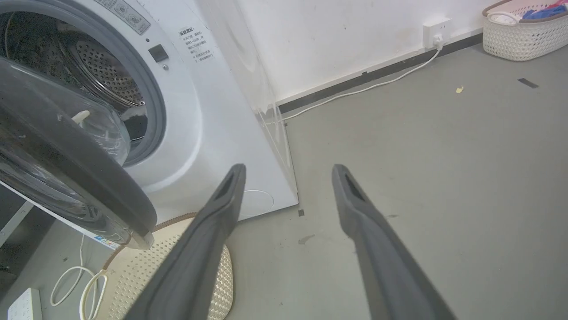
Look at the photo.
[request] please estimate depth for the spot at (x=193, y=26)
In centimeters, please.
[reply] 30.3 cm
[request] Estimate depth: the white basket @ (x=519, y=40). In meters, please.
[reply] 0.695 m
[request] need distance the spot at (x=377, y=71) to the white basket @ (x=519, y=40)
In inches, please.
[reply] 18.7 in
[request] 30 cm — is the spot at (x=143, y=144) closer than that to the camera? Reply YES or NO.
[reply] NO
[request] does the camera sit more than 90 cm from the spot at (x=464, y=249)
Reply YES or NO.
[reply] NO
